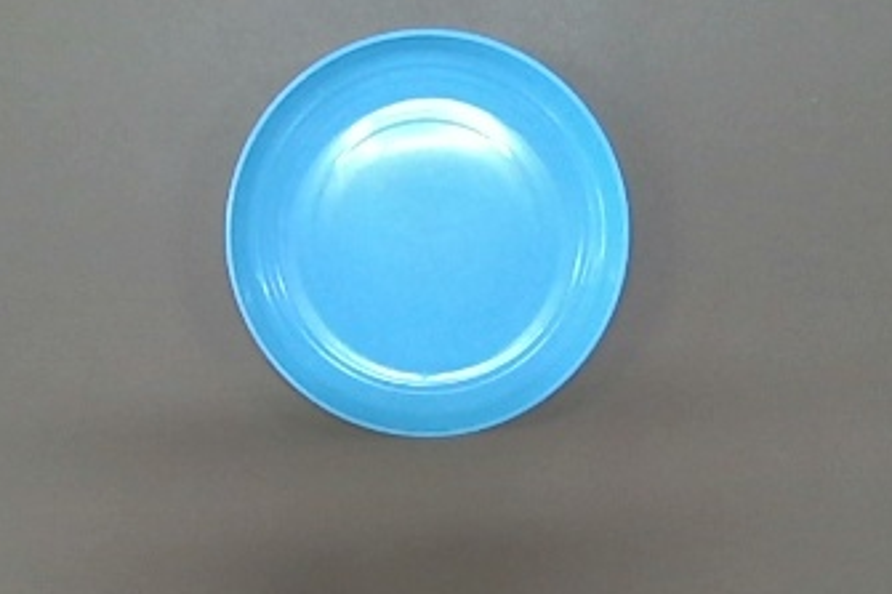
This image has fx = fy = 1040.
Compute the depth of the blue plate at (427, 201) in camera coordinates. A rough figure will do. From the viewpoint of this photo, the blue plate at (427, 201) is 520 millimeters away.
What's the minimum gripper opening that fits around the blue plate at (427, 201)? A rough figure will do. In reality, the blue plate at (427, 201) is 196 millimeters wide.
